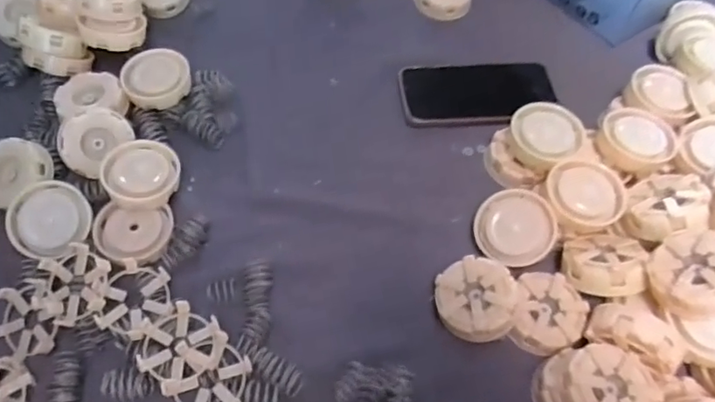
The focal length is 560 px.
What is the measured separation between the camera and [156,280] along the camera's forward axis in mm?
447

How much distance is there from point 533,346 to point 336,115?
0.287m

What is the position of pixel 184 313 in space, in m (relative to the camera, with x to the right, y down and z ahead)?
(-0.137, 0.089, 0.434)

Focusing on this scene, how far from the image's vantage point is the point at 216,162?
542 mm

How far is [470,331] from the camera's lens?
44.7cm

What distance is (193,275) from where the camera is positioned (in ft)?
1.550

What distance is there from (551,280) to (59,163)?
456 millimetres

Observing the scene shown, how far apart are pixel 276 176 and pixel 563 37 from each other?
0.387m

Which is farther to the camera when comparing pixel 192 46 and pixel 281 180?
pixel 192 46

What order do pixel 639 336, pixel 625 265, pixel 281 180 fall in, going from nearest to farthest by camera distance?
pixel 639 336 → pixel 625 265 → pixel 281 180

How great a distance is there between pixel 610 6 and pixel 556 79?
10.3 centimetres

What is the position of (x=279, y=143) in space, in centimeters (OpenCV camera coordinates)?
(-7.9, -5.8, 55.6)

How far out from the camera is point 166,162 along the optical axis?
0.497 metres

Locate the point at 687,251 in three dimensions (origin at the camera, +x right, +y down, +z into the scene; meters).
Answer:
(0.255, 0.039, 0.449)

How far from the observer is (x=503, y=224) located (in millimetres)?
496

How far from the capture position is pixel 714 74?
0.572m

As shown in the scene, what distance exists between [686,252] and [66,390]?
1.595ft

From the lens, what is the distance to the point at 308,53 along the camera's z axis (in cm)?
62.2

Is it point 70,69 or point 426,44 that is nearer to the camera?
point 70,69

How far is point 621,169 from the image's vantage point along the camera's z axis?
1.767 feet

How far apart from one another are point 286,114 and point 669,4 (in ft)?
1.547

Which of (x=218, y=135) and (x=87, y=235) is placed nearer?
(x=87, y=235)

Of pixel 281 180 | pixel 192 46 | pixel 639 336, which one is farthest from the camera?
pixel 192 46
